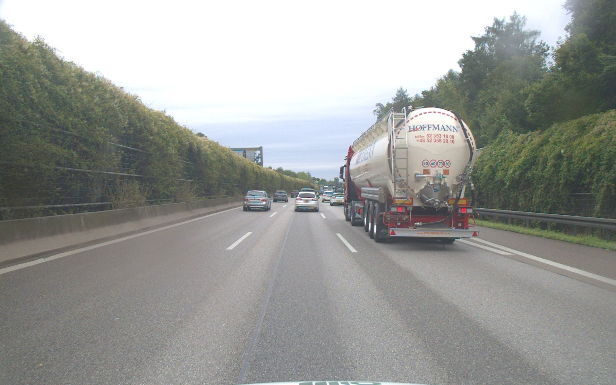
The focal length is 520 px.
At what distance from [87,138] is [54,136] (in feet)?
6.44

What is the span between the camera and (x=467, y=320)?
632 centimetres

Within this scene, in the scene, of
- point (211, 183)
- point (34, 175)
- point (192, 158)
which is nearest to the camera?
point (34, 175)

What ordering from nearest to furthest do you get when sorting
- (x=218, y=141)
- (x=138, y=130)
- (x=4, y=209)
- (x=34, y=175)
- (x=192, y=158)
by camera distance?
(x=4, y=209) < (x=34, y=175) < (x=138, y=130) < (x=192, y=158) < (x=218, y=141)

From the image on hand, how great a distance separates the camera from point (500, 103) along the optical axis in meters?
35.7

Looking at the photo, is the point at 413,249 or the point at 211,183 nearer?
the point at 413,249

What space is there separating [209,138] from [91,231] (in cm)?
2417

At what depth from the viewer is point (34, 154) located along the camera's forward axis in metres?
12.5

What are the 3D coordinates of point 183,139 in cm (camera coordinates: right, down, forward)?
(-689, -252, 2761)

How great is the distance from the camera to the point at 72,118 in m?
14.1

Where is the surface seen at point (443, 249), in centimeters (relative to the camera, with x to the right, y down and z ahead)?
(344, 152, 1366)

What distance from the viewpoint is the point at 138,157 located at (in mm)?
21235

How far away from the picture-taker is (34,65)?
1220 centimetres

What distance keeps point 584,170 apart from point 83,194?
18.4 metres

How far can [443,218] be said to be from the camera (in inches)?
533

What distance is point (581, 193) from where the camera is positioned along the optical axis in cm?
2179

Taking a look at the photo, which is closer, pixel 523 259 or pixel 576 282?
pixel 576 282

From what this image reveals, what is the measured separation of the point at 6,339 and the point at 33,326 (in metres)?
0.37

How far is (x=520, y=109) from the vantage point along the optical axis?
1217 inches

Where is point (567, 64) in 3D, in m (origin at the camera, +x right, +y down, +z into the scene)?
(11.48, -5.38, 23.43)

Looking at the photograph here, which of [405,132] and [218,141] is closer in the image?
[405,132]

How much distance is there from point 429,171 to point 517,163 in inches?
568

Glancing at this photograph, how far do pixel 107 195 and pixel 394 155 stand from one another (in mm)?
10874
